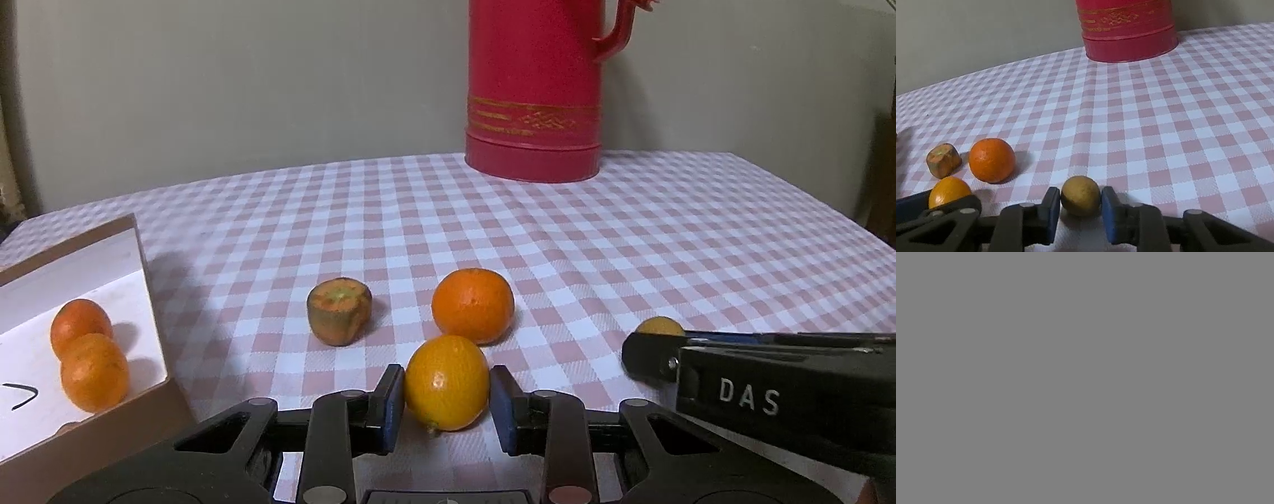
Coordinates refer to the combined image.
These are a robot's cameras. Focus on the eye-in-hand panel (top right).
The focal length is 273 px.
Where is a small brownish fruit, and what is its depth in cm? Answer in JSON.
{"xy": [1080, 195], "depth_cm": 13.7}
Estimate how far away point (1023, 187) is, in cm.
20.3
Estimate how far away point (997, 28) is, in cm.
50.8
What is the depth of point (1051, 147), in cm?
23.9
